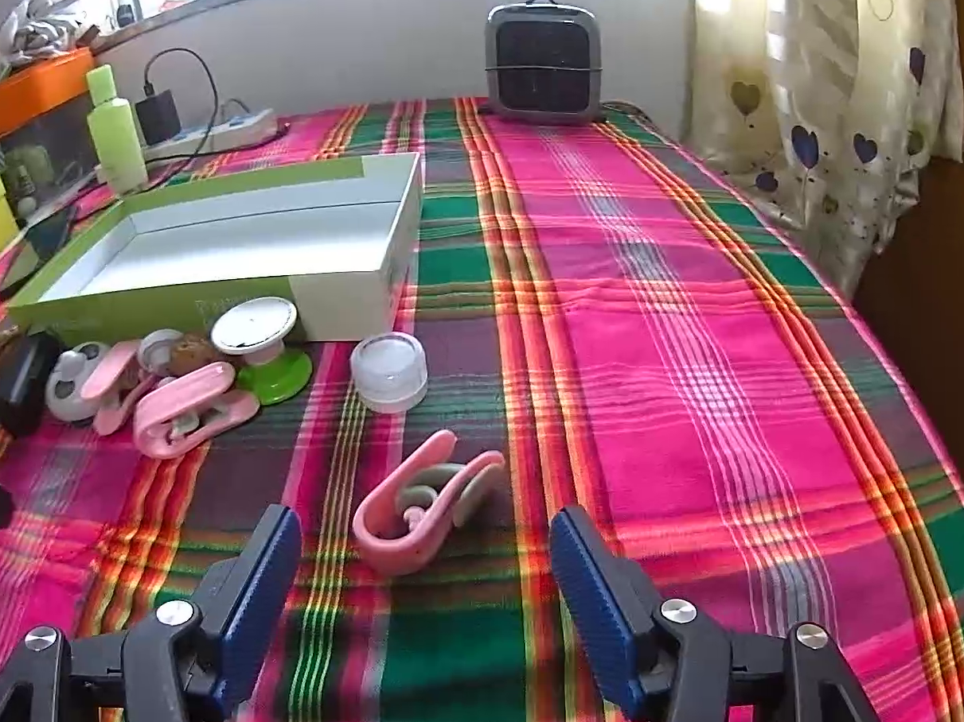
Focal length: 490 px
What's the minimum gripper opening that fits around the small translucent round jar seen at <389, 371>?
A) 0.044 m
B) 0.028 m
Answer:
B) 0.028 m
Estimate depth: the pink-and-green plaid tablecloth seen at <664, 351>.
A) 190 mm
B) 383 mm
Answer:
A) 190 mm
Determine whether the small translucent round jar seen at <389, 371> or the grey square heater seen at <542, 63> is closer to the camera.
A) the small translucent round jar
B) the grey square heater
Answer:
A) the small translucent round jar
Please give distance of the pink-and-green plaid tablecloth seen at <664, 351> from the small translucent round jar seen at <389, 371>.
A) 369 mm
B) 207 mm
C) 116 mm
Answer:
C) 116 mm
